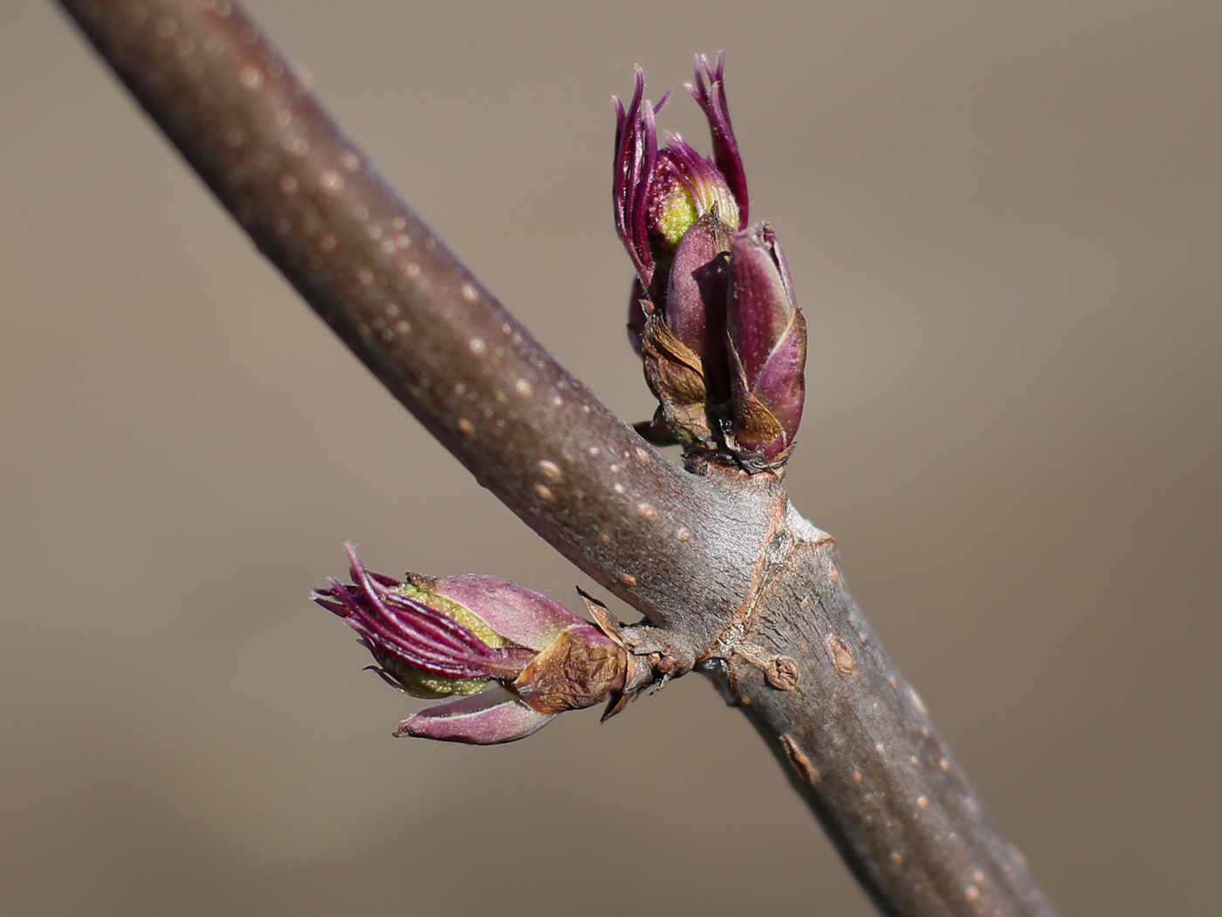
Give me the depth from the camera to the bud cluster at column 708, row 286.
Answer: 6.4 cm
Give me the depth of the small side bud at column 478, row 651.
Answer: 6.1 cm
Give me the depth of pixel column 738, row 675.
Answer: 6.4 cm
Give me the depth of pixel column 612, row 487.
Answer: 5.7 cm
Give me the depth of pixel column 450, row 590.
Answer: 6.1 cm
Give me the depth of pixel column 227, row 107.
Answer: 4.6 cm
